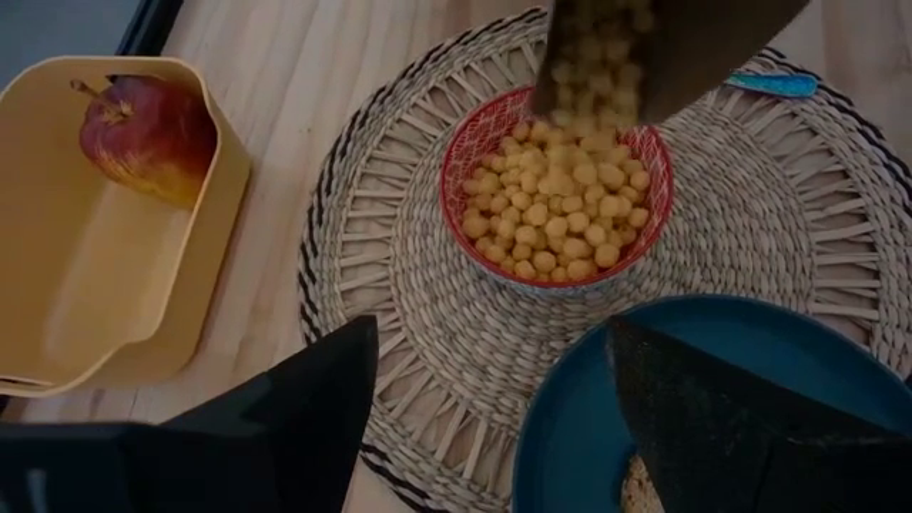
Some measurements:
Would advancing the gripper 0.36m along its pointing direction carry the fingertips beyond the point level with the small blue utensil @ (790, 86)? Answer: Yes.
Would you say the claw sits to the left of the placemat @ (787, 234)? Answer: Yes.
Along the horizontal axis, is the small blue utensil @ (790, 86) left of the end effector? Answer: No.
Assess: does a 0.4m forward motion of the gripper take the fingertips past the placemat @ (787, 234)? Answer: Yes.
